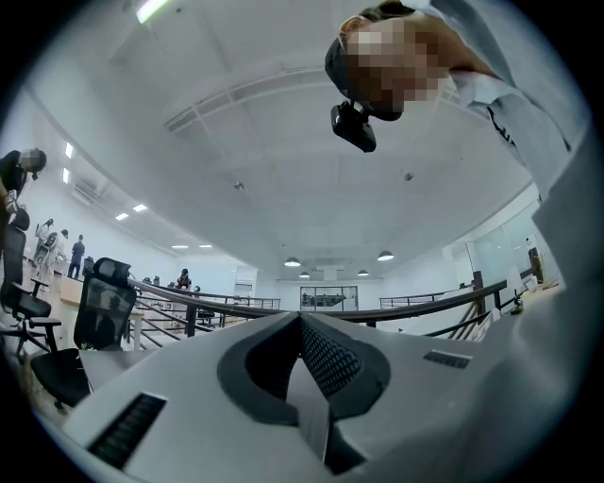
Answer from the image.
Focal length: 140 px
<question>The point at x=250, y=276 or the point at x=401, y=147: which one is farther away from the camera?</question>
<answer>point at x=250, y=276</answer>
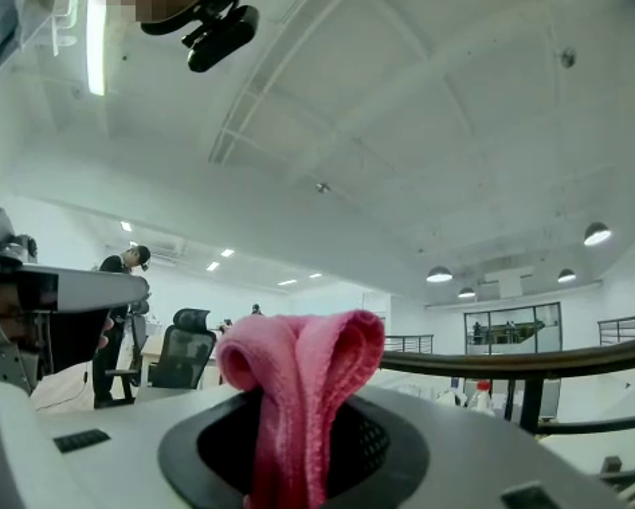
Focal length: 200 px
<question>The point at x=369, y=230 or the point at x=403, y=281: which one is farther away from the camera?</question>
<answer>point at x=403, y=281</answer>
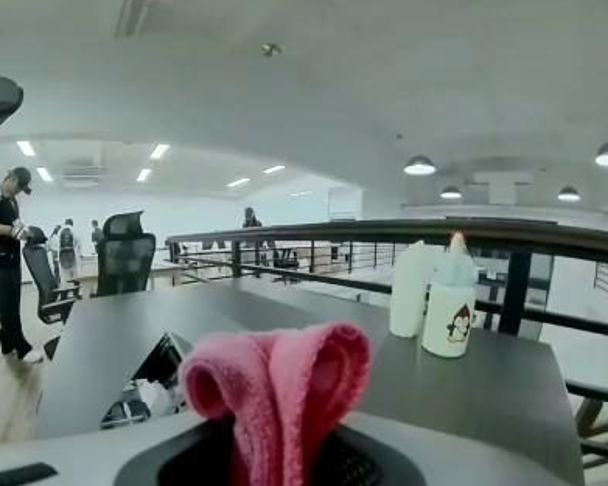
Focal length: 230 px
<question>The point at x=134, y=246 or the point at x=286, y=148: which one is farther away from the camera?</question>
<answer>point at x=286, y=148</answer>
